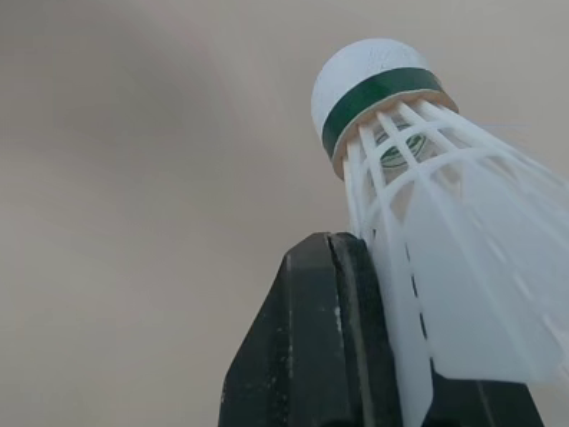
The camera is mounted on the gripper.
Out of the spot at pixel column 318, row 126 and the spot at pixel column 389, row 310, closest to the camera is the spot at pixel column 389, row 310.
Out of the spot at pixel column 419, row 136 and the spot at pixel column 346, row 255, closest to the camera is the spot at pixel column 346, row 255.
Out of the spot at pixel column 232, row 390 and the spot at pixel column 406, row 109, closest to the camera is the spot at pixel column 232, row 390.
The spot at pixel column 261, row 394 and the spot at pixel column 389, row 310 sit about 1.8 cm from each other.
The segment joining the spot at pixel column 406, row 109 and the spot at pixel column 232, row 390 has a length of 5.6 cm.
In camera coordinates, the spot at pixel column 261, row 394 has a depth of 6.3 cm.
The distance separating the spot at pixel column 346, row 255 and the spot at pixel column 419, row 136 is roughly 3.1 cm.
